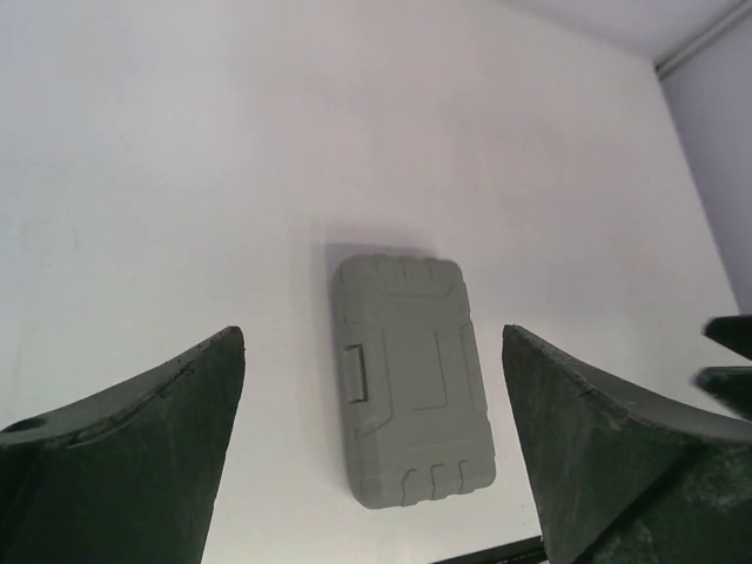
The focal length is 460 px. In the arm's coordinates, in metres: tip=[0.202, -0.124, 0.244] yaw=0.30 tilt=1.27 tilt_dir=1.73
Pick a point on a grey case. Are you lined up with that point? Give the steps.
Grey case: pixel (418, 441)
Going straight down, the gripper lands at: (249, 408)
Error right in the image ~ 0.121 m
Error up in the image ~ -0.025 m
Image right, in the arm's axes = (cos(yaw), sin(yaw)) = (cos(0.30), sin(0.30)) = (0.955, 0.296)
Image up, in the arm's axes = (-sin(yaw), cos(yaw)) = (-0.296, 0.955)
Move = error right * image right + error up * image up = 0.121 * (0.955, 0.296) + (-0.025) * (-0.296, 0.955) = (0.123, 0.012) m
Target = tip + move = (0.202, -0.124) + (0.123, 0.012) = (0.325, -0.112) m
Length of the move = sqrt(0.123**2 + 0.012**2) = 0.124 m
Lined up (within 0.02 m)? 0.124 >= 0.02, so no
